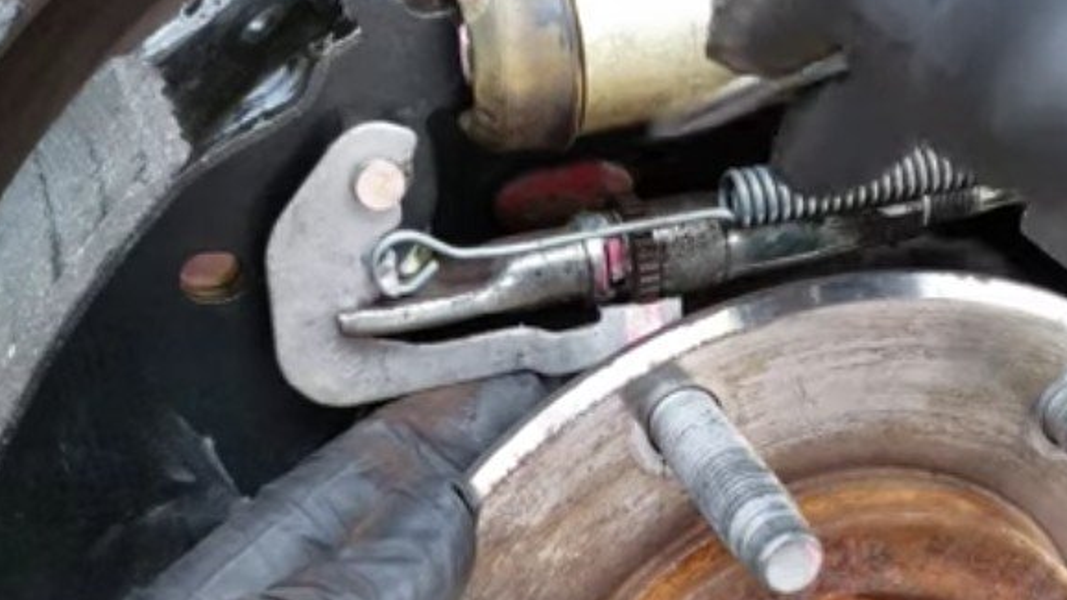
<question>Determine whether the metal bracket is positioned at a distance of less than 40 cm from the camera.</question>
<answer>No</answer>
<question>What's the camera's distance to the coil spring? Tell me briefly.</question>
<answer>56 cm or so.</answer>
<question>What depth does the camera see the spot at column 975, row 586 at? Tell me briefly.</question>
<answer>The spot at column 975, row 586 sits about 56 cm away.</answer>
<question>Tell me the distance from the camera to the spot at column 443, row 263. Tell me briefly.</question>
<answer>Around 55 cm.</answer>
